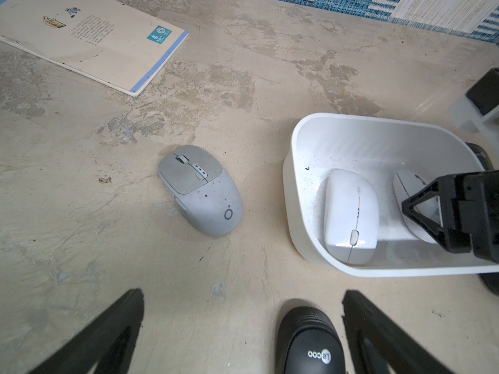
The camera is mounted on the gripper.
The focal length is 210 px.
Operator: Is the grey mouse at 197,181 to the gripper's left or to its right?
Robot: I'd say left.
Operator: How far away is the white storage box at 370,146 from the hand's fingertips?
Robot: Around 10.5in, I'd say.
Operator: Fingertips: closer than 20in to the glossy white mouse at 351,212? Answer yes or no.
Robot: yes
